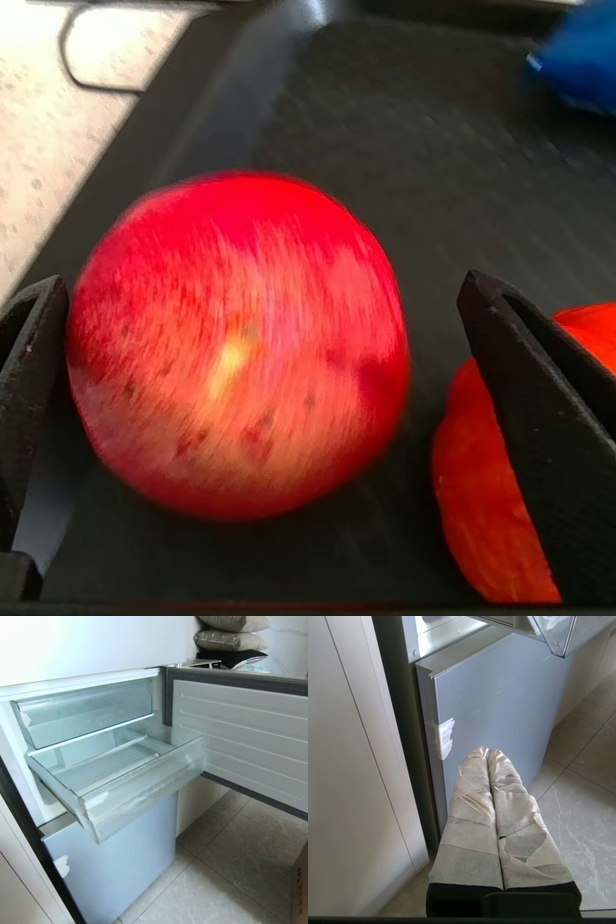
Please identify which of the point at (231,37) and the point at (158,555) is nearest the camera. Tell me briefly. Looks like the point at (158,555).
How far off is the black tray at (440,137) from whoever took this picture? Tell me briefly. 228 mm, roughly.
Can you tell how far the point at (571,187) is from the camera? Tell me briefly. About 216 mm from the camera.
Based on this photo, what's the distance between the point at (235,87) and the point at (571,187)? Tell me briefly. My estimate is 134 mm.
